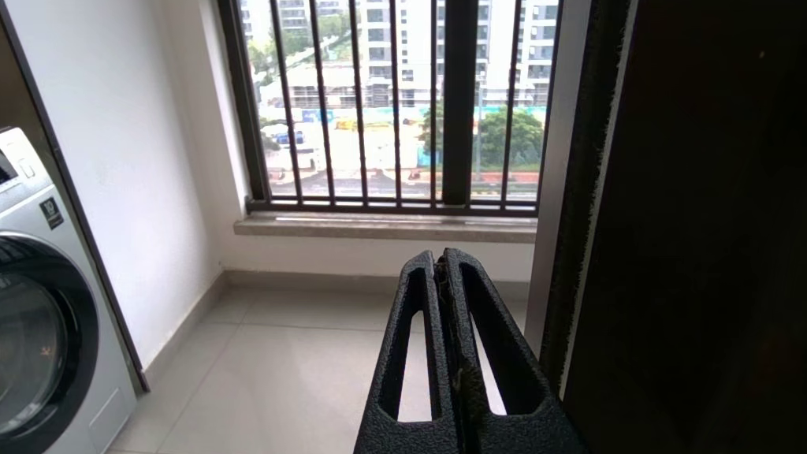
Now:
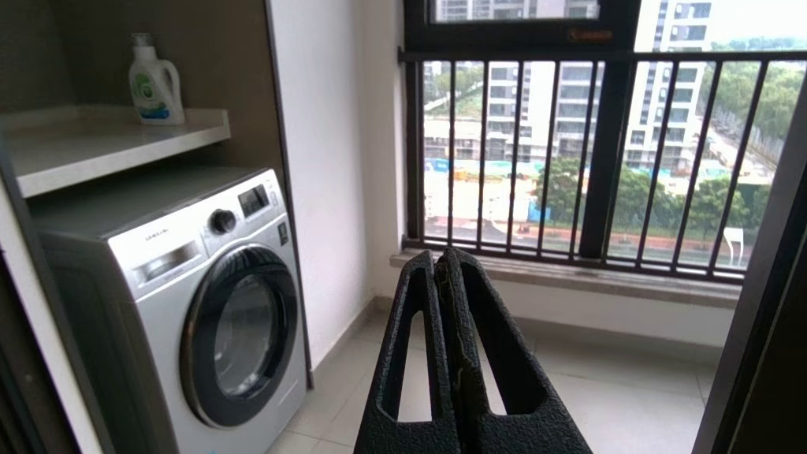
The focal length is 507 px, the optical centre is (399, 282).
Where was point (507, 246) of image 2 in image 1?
[364, 199]
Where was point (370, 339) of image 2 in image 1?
[224, 321]
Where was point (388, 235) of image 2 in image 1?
[227, 198]
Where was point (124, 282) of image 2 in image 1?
out of view
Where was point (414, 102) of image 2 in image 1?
[233, 34]
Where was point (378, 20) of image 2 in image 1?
out of view
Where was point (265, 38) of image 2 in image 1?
out of view
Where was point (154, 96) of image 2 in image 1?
out of view
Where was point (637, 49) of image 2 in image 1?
out of view
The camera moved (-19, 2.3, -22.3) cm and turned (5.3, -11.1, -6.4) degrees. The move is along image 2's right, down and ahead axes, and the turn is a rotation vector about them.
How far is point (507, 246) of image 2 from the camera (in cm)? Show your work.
In image 1: (364, 199)
Lens distortion: small
Corrected for the turn = (364, 199) rotated by (-5.3, 11.1, 6.4) degrees = (469, 248)
Shift in x = 469 − 507 = -38 px
Pixels from centre = 469 − 399 = 70 px
Depth = (focal length × move right − pixels from centre × move ahead) ÷ shift = (507 × (-19) − 70 × (-22.3)) ÷ (-38) = (-9633 − (-1561)) ÷ (-38) = -8072 ÷ (-38) = 212.4 cm
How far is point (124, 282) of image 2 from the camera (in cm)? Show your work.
In image 1: out of view, so can't triangulate
Estimated depth ≈ 100.4 cm
